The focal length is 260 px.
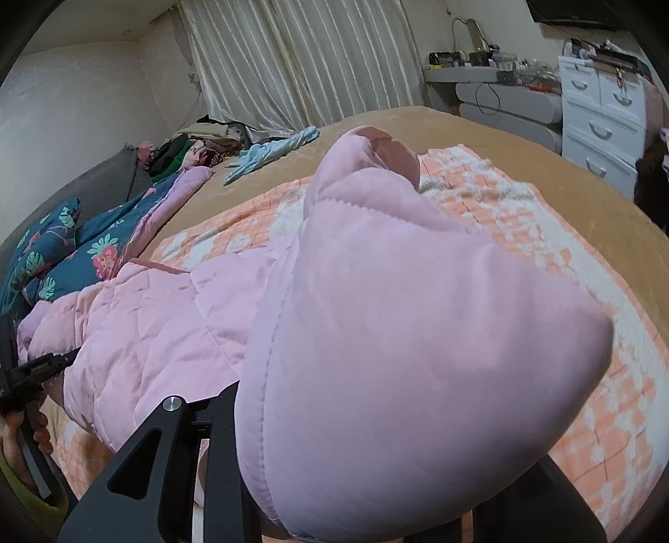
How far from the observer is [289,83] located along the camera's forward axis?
6.623 feet

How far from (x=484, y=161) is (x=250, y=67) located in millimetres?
2596

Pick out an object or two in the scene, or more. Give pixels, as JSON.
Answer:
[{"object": "white drawers", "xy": [602, 117]}, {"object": "floral quilt", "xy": [88, 251]}]

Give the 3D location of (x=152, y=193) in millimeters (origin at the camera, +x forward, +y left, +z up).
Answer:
(1034, 924, 413)

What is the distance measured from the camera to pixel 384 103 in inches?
86.79

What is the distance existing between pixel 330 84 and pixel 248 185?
202.0 centimetres

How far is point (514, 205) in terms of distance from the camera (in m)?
0.323

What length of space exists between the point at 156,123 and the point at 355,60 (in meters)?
2.283

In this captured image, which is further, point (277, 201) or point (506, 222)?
point (277, 201)

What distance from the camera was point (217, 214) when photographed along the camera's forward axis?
28.66 inches

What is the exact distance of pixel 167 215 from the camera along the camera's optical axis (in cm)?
98.1

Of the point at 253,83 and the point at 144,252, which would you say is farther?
the point at 253,83

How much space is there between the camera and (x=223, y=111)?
6.901 ft

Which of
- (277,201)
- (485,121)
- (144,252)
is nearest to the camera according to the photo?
(277,201)

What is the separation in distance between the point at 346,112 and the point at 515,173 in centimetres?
240.8

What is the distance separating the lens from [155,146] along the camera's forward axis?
1.659 meters

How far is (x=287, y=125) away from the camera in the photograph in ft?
7.643

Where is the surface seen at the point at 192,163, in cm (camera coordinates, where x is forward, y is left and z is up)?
(166.3, 109.5, 86.4)
